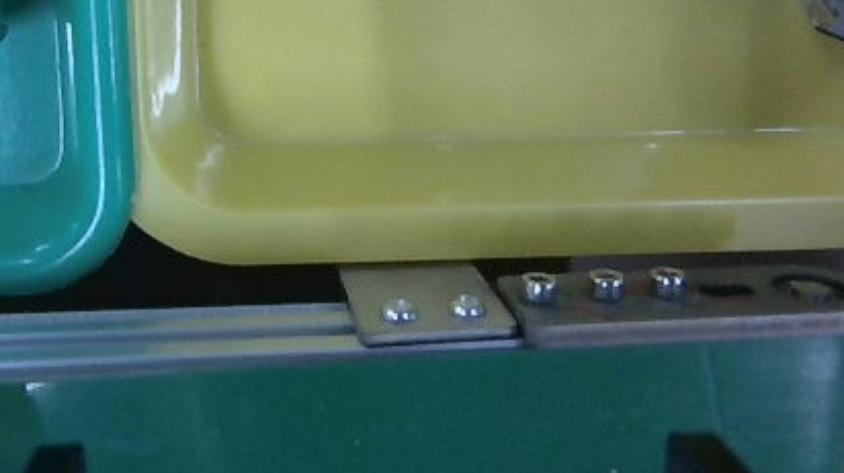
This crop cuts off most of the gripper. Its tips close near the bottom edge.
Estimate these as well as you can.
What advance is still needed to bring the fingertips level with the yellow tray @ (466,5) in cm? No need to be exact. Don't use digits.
Ten centimetres.

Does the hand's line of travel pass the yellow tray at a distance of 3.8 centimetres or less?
No.

